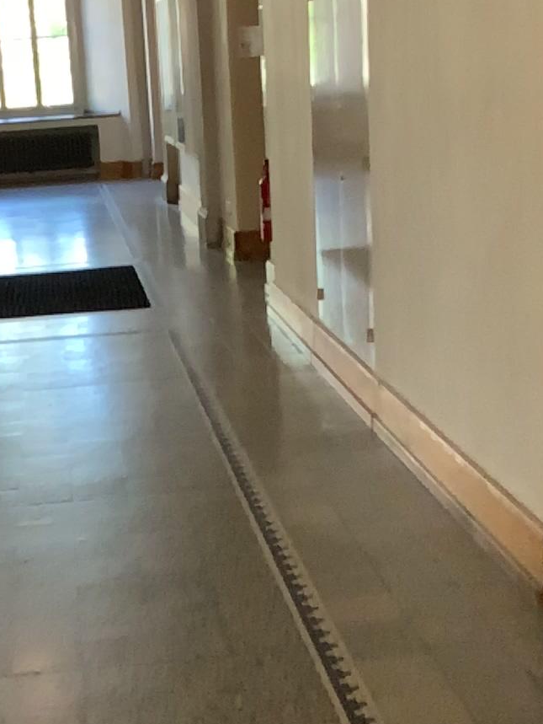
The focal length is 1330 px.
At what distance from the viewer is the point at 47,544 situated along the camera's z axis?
4.35 metres

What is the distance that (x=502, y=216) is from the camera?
386cm

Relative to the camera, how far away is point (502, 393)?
403cm

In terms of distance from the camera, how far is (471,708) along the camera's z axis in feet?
10.5

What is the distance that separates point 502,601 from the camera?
3806 millimetres

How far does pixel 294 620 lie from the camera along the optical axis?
3720mm
